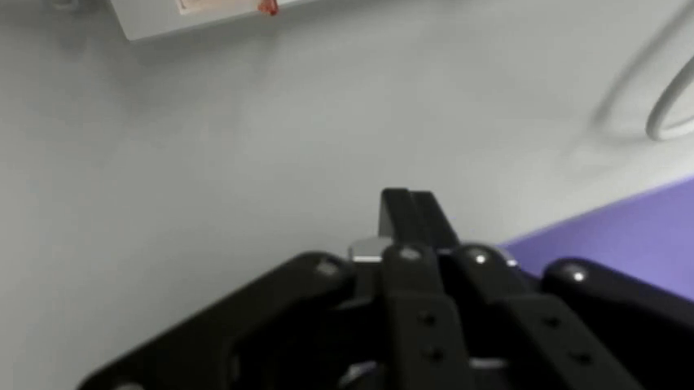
point (x=623, y=97) distance from lens: 32.3 centimetres
dist point (x=623, y=97) to point (x=542, y=190): 6.6 centimetres
point (x=278, y=41)/point (x=420, y=272) farther from lens: point (x=278, y=41)
camera-nearest of point (x=542, y=190) and point (x=309, y=32): point (x=309, y=32)
point (x=216, y=13) camera range: 23.2 centimetres
